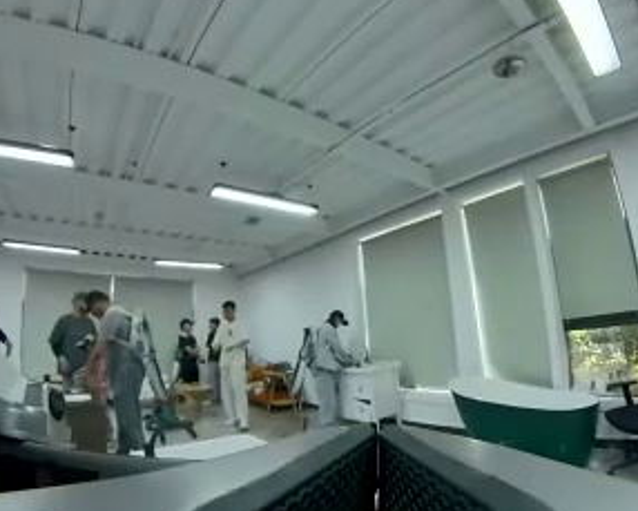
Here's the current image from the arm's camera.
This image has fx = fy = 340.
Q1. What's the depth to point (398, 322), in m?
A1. The camera is 4.027 m from point (398, 322).

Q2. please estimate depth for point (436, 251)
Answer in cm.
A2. Roughly 366.2 cm.

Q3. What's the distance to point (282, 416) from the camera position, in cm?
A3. It's roughly 448.6 cm from the lens.

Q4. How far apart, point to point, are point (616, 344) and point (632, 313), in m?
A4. That's roughly 0.300 m.

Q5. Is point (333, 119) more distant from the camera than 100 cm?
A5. Yes

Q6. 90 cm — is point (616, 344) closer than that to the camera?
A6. No

